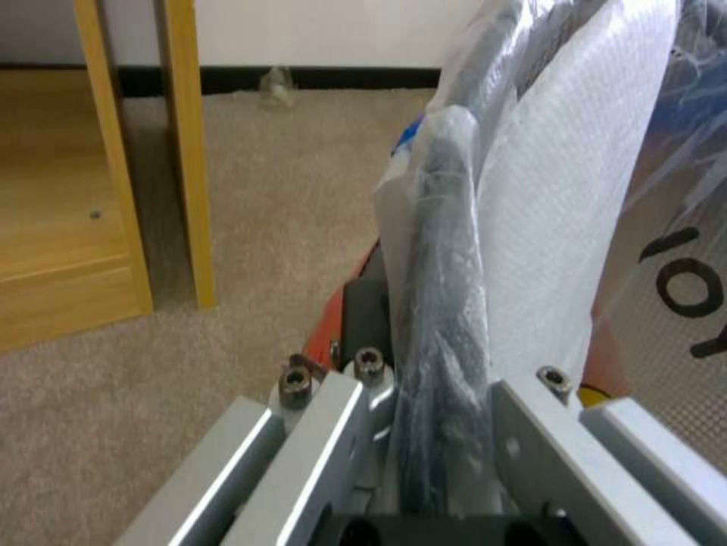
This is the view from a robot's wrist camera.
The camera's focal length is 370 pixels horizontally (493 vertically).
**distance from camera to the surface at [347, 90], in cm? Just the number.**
102.8

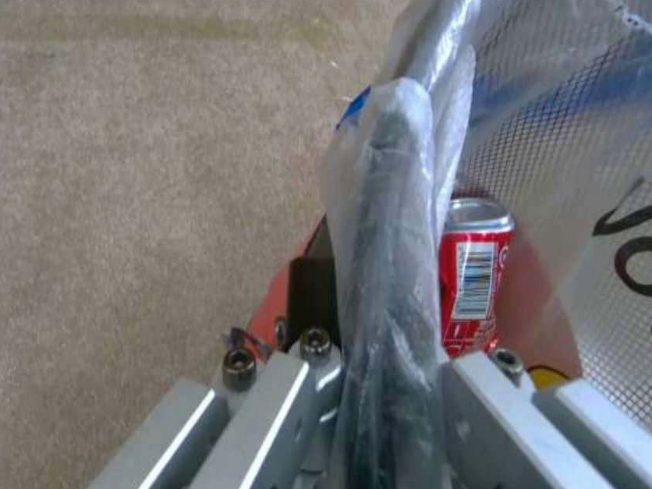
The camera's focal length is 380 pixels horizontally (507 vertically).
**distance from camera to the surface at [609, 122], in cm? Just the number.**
17.5

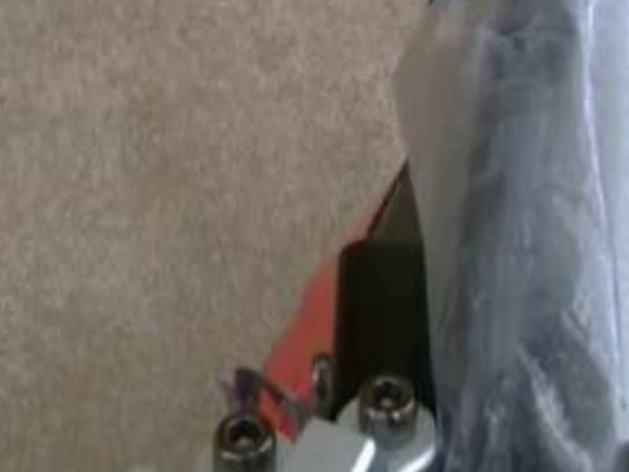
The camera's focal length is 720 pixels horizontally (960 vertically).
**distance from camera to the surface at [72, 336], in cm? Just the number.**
44.1

